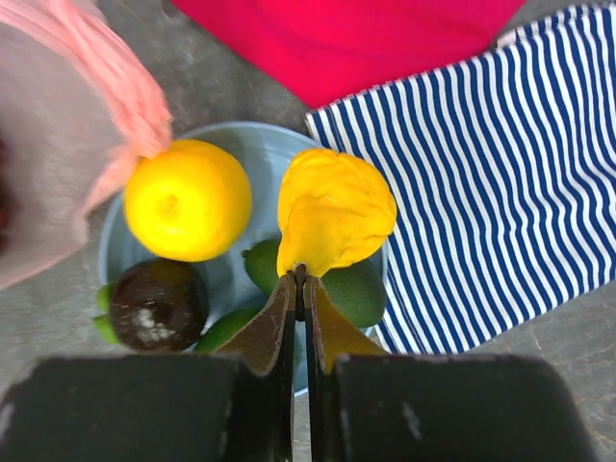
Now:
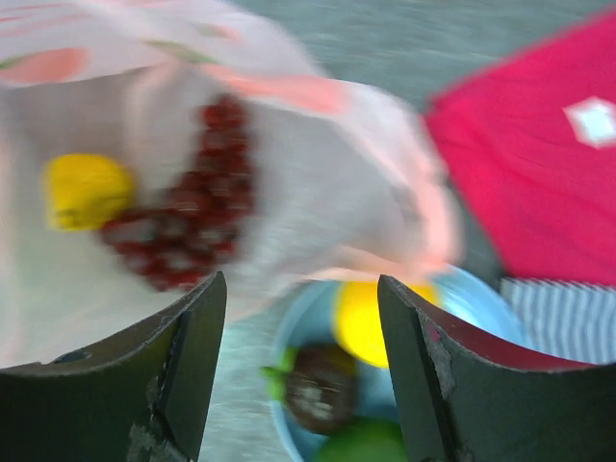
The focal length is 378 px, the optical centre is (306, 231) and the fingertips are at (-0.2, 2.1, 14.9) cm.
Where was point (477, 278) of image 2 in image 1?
[272, 123]
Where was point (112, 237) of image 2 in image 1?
out of view
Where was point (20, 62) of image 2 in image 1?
out of view
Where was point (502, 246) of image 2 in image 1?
[290, 85]
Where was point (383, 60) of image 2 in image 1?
out of view
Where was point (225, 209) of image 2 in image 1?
out of view
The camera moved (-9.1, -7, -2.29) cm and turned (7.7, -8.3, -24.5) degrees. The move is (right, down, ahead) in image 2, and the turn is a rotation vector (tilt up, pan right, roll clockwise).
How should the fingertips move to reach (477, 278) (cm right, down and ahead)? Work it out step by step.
In image 1: (272, 123)
Lens distortion: small
Without the rotation = (272, 123) rotated by (-7.7, 8.3, 24.5) degrees = (362, 182)
Disparity in x = 362 - 477 = -115 px
Pixels from centre = 362 - 306 = 56 px
Depth = (focal length · move right - pixels from centre · move ahead) / disparity = (378 · (-9.1) - 56 · (-2.29)) / (-115) = (-3439.8 - (-128.24)) / (-115) = -3311.56 / (-115) = 28.8 cm
Right of the camera ≈ 13.2 cm
Down from the camera ≈ 3.6 cm
Offset = (right, down, depth) - fingertips = (13.2, 3.6, 28.8) - (-0.2, 2.1, 14.9) = (13.4, 1.5, 13.9) cm
Between the fingers? no
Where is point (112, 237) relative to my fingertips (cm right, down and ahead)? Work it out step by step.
In image 1: out of view, so can't triangulate
Depth ≈ 27.3 cm
Right of the camera ≈ -14.2 cm
Down from the camera ≈ 0.4 cm
Offset = (right, down, depth) - fingertips = (-14.2, 0.4, 27.3) - (-0.2, 2.1, 14.9) = (-14.0, -1.7, 12.4) cm
Between the fingers? no
